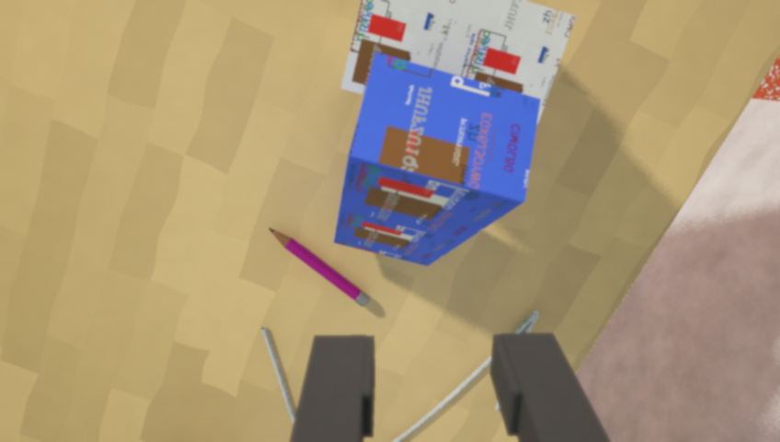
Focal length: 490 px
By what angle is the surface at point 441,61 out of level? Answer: 0 degrees
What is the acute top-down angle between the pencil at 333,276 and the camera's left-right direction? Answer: 40 degrees
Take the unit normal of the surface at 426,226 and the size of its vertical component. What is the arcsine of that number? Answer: 32 degrees
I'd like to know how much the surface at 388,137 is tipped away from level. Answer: 32 degrees
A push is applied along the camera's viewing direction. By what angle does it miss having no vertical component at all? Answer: 72 degrees
